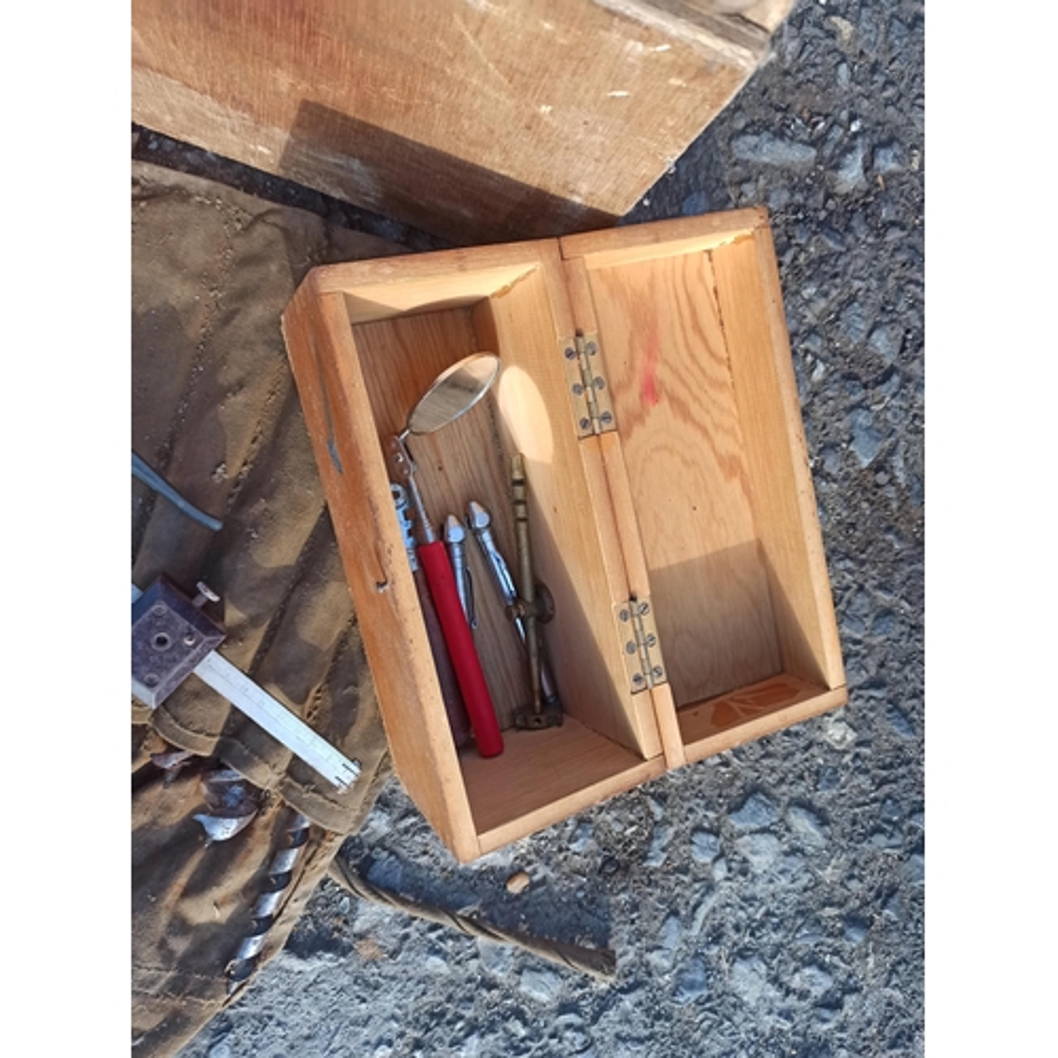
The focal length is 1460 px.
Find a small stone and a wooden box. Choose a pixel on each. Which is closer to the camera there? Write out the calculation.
Small stone: pixel (773, 151), depth ≈ 75.8 cm
Wooden box: pixel (595, 502), depth ≈ 60.4 cm
Depths: 60.4 < 75.8
Closer: wooden box
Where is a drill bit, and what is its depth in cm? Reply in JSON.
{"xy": [269, 902], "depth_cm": 69.5}
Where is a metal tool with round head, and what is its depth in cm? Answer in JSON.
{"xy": [434, 553], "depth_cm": 62.8}
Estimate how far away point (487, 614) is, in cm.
66.3
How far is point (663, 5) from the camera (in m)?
0.507
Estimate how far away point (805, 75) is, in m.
0.762
